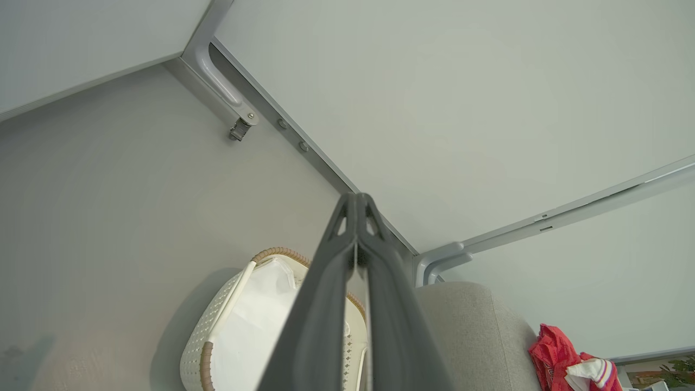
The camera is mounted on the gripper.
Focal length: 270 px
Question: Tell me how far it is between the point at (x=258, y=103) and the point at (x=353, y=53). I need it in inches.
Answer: 13.1 in

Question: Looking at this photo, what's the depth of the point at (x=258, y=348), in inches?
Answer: 18.4 in

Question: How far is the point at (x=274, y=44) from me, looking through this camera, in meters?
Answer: 0.669 m

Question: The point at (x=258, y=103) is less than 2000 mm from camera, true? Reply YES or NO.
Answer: YES

